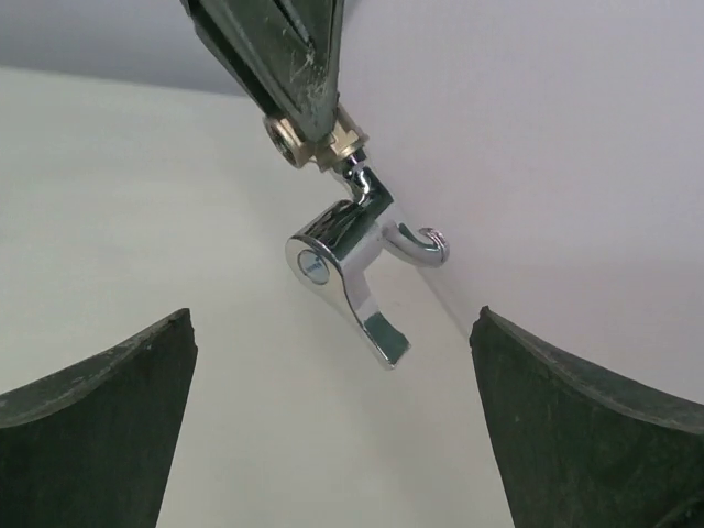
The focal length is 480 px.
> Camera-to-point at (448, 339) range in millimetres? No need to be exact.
748
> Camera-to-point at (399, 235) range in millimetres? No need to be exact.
196
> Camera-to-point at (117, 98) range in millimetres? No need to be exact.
637
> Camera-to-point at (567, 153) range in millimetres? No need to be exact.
660
